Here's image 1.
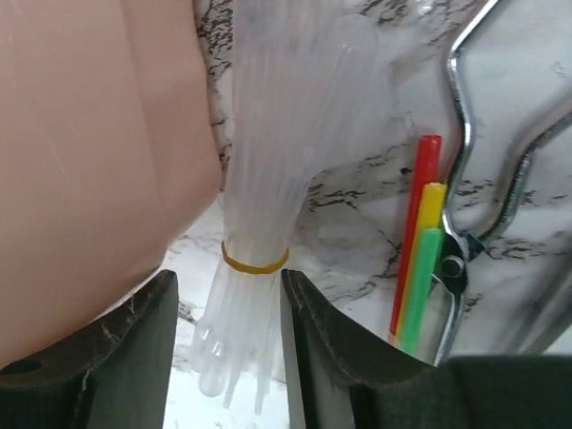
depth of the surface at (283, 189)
About 14.9 cm
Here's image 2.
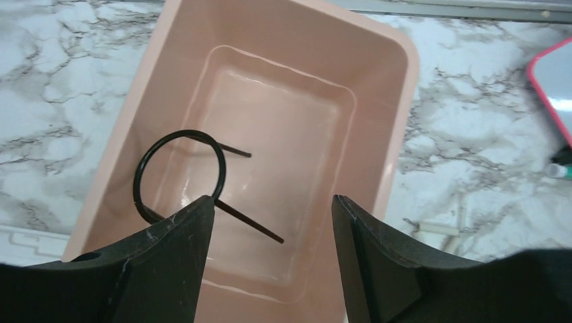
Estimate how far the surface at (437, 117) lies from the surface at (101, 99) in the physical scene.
About 44.1 cm
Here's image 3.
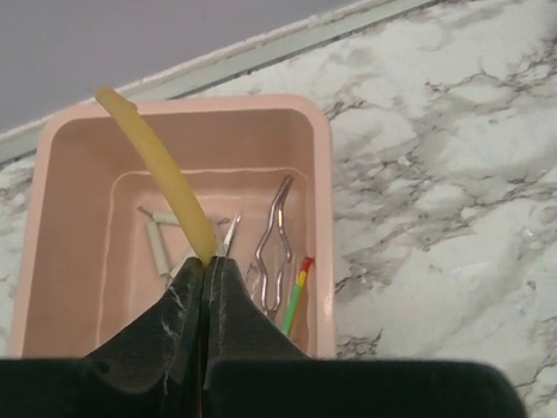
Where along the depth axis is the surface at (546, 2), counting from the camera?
About 52.6 cm
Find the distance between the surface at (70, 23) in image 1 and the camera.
About 8.4 cm
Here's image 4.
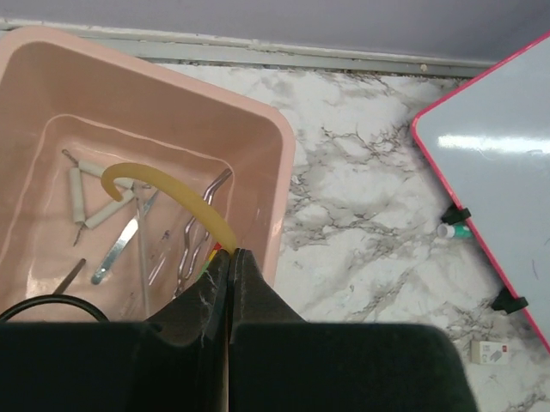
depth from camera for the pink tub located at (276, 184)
About 28.6 cm
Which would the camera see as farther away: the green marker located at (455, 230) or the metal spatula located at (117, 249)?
The green marker
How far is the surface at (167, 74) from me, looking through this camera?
About 26.4 cm
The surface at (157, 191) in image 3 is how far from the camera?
About 49.9 cm
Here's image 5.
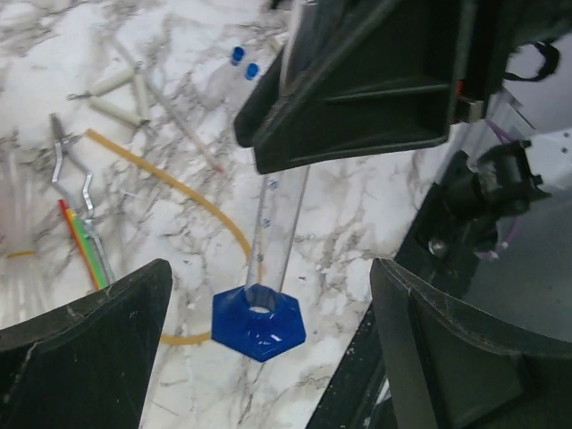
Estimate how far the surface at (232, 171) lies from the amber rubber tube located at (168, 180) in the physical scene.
About 7.6 cm
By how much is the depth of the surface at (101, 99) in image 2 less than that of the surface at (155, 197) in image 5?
6.7 cm
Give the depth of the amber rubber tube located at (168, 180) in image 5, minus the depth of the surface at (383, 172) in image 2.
18.9 cm
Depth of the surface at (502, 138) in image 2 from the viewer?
About 42.2 cm
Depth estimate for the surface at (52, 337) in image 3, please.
About 36.3 cm
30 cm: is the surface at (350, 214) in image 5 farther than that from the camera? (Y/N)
Y
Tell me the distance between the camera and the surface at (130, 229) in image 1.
About 10.9 cm
